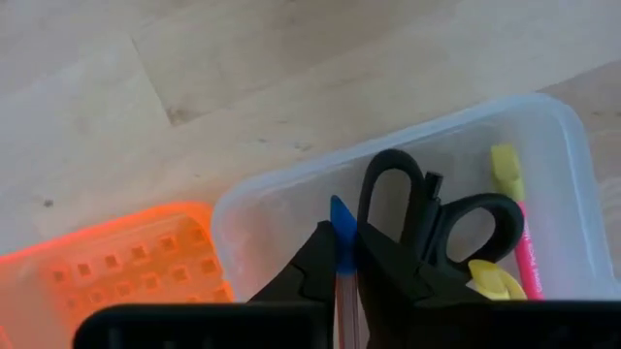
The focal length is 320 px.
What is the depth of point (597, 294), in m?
0.13
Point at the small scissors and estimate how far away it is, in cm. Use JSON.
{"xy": [432, 217], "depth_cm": 12.3}
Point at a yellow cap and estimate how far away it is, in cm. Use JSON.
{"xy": [506, 161], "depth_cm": 12.6}
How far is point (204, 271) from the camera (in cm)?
15.5
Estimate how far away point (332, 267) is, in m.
0.07
